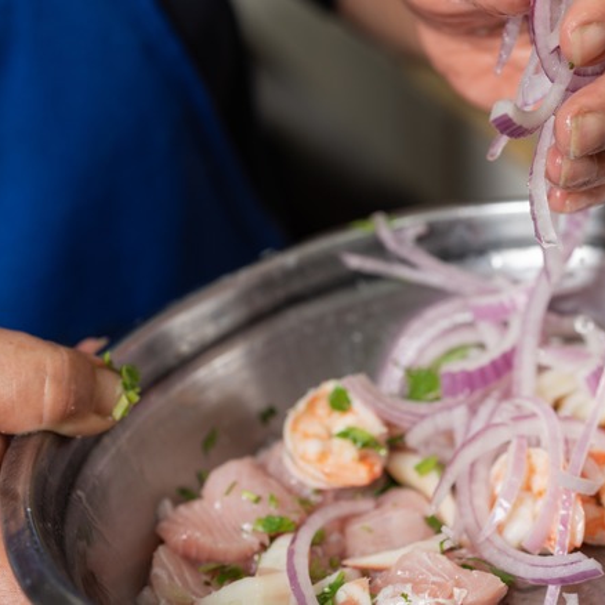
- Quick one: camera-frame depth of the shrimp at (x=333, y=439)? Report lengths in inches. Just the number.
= 18.9
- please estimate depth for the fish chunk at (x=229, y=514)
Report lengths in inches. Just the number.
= 18.8
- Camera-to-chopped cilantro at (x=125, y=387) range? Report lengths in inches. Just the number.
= 18.4
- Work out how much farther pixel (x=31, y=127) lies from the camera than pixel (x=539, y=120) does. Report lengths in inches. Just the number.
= 7.8
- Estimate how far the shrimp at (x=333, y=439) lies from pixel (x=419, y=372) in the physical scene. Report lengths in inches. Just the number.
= 2.1
